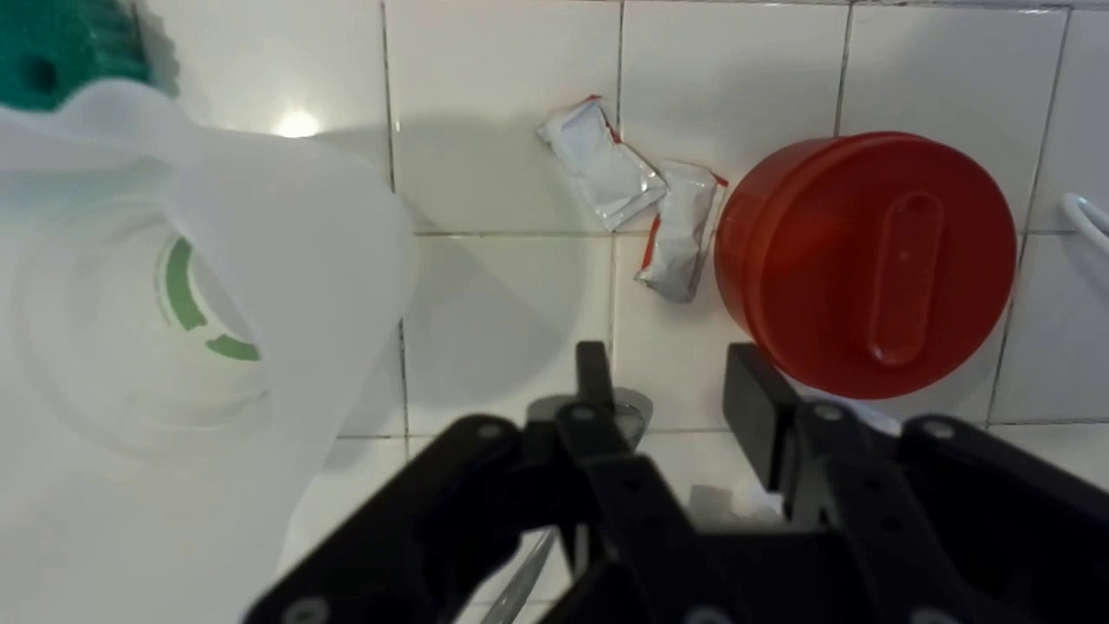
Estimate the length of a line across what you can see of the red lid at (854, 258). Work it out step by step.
True size: about 11.6 cm
Edge pixels: (754, 227), (1004, 305)
Size in pixels = sqrt((1004 - 754)^2 + (305 - 227)^2) = 262 px
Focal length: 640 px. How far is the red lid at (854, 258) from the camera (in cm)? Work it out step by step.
Distance = focal length * true size / size in pixels = 640 * 11.6 / 262 = 28.3 cm
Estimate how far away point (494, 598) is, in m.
0.380
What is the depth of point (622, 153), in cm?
30.8
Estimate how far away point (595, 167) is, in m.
0.310
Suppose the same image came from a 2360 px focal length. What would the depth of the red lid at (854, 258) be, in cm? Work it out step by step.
Distance = focal length * true size / size in pixels = 2360 * 11.6 / 262 = 104.5 cm
